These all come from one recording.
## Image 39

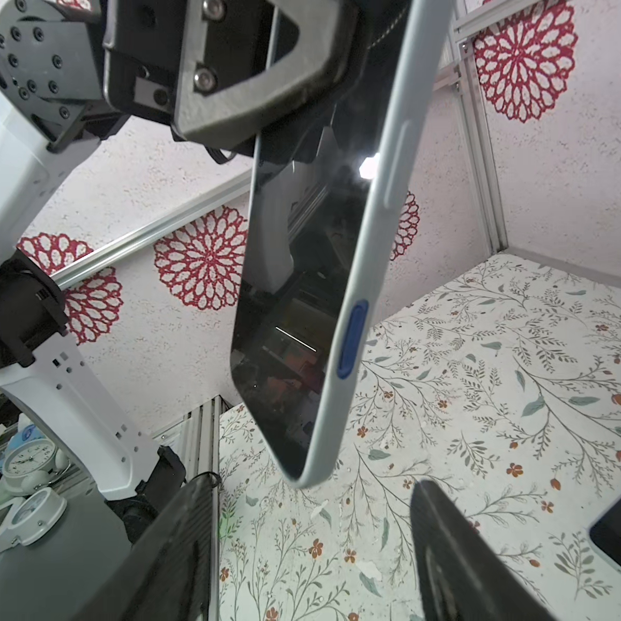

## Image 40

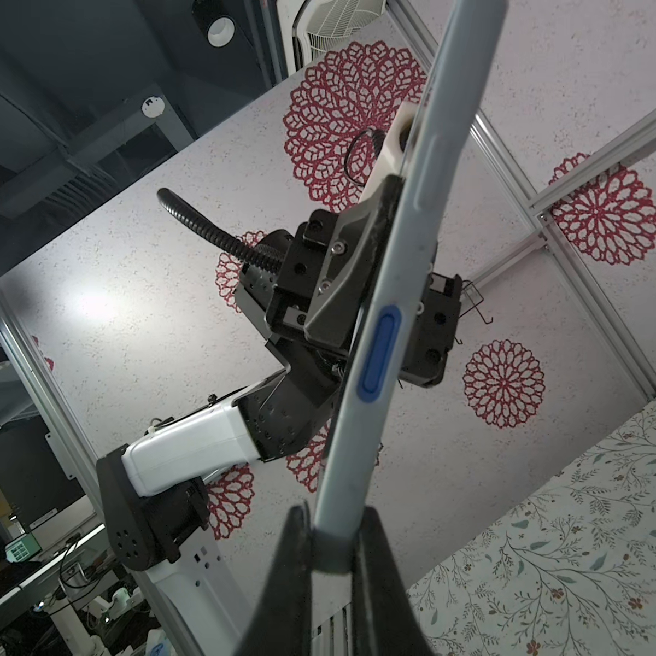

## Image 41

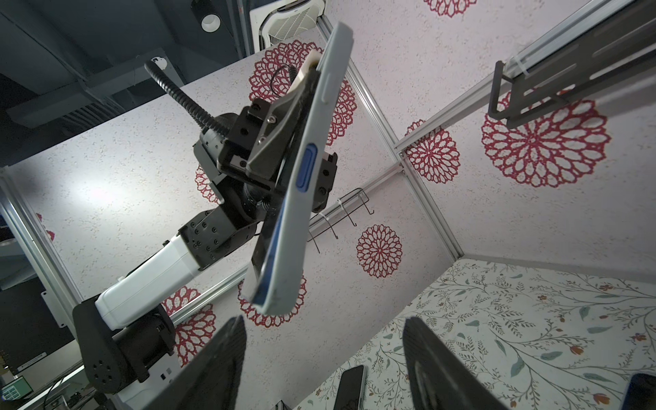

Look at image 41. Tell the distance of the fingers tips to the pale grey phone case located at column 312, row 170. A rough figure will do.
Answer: Roughly 0.06m
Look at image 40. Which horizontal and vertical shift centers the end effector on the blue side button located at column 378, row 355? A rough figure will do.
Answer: 0.01m to the right, 0.04m up
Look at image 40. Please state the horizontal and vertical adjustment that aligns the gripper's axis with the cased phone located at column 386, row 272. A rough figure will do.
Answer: 0.01m to the right, 0.06m up
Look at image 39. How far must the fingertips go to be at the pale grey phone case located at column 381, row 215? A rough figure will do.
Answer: Roughly 0.07m
